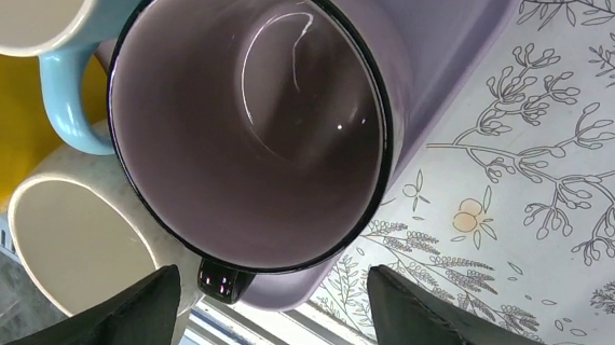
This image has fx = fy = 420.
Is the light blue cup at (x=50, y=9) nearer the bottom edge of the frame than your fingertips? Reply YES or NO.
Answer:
NO.
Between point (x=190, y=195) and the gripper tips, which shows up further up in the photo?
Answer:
Point (x=190, y=195) is further up in the photo.
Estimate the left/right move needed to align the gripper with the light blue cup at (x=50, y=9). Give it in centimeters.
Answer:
6.1 centimeters left, roughly.
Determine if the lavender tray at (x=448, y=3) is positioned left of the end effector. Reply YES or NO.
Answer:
NO.
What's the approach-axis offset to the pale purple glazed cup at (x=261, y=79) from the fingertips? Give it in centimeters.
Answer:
About 8.6 centimeters along the axis.
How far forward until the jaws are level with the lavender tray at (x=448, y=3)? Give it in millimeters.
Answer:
Roughly 83 millimeters.
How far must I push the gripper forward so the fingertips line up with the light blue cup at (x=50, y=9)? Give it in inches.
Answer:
1.4 inches forward.
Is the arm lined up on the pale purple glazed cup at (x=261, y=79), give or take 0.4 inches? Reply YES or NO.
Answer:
NO.
